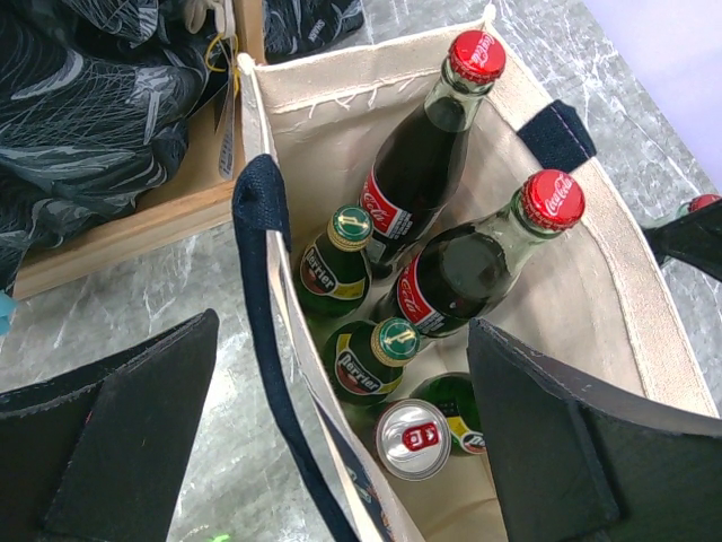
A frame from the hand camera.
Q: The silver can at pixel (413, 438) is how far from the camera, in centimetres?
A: 29.2 cm from the camera.
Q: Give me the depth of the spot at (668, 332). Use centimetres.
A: About 21.7 cm.
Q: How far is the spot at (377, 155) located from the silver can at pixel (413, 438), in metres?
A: Roughly 0.193 m.
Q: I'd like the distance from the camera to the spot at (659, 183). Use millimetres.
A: It's roughly 575 mm from the lens.
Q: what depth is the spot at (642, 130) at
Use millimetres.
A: 600 mm.
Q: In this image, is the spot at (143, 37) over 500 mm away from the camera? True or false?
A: False.
